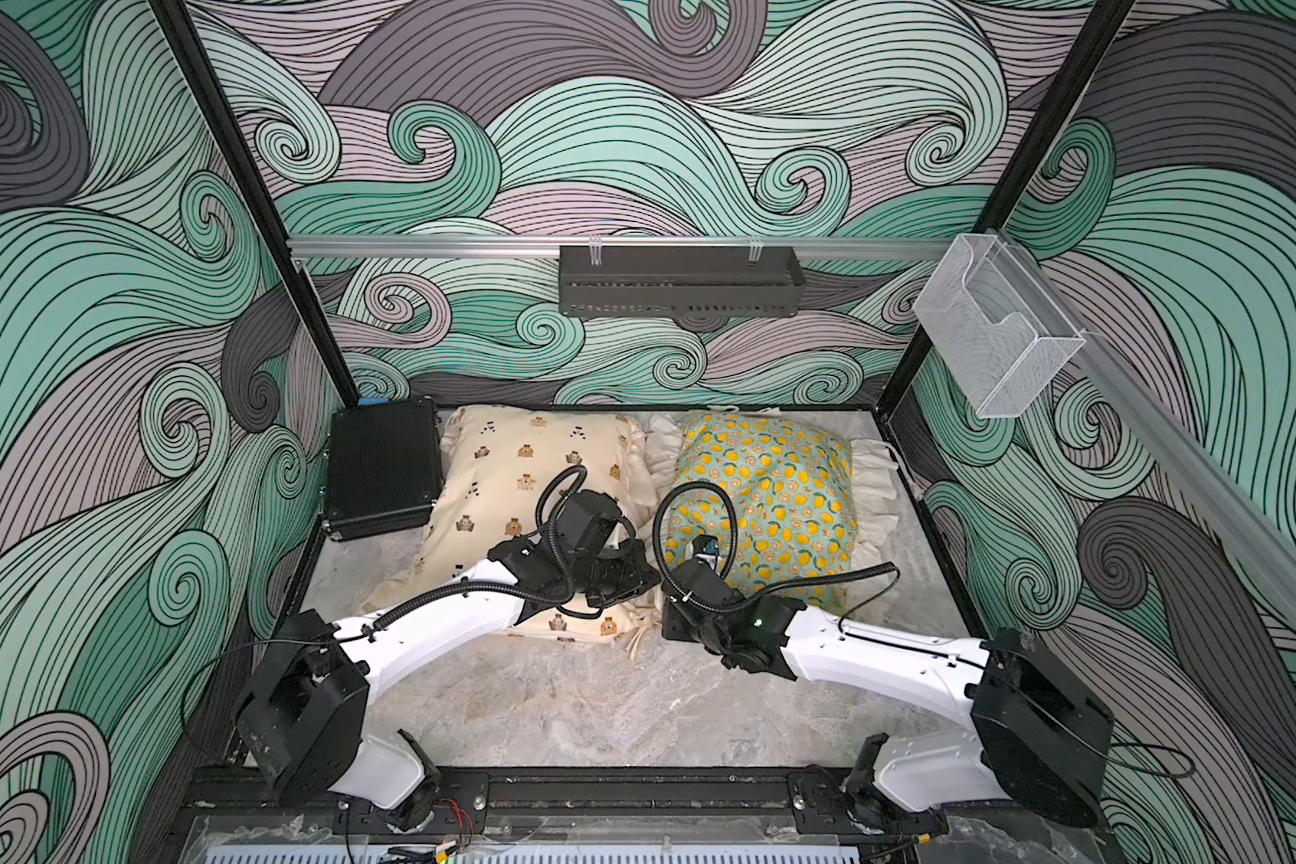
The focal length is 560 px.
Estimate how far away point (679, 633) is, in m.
0.760
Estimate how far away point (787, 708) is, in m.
0.834
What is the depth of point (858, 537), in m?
0.979
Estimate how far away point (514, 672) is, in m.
0.868
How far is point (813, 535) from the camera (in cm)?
95.0
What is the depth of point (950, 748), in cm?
54.4
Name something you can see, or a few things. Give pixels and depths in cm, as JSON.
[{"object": "white slotted cable duct", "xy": [830, 861], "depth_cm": 70.9}, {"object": "black base rail", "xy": [463, 804], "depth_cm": 74.0}]
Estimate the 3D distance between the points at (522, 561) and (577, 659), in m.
0.356
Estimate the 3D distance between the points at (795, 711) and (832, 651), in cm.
35.6
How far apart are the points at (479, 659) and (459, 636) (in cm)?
39.4
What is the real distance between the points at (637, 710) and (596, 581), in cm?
27.8
